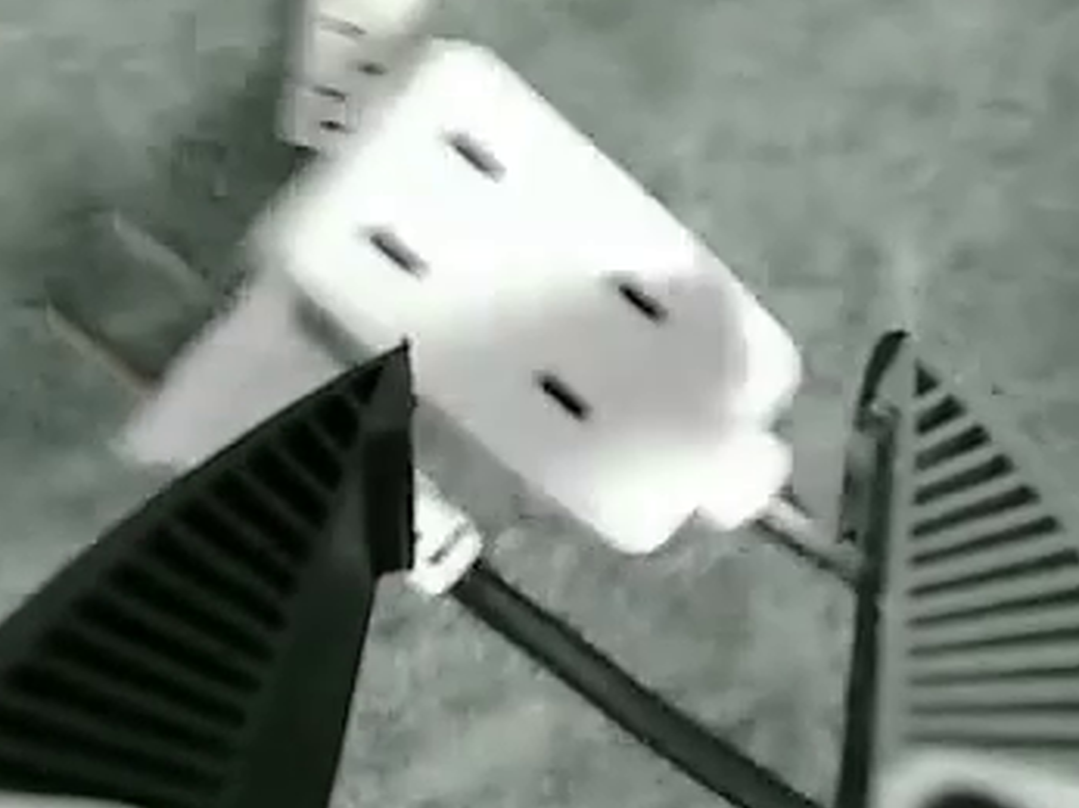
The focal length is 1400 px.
Prompt: the plug @ (x=589, y=343), width
Response: 3.2 cm.

Prompt: How long is it, the plug @ (x=589, y=343)?
Response: 5.6 cm.

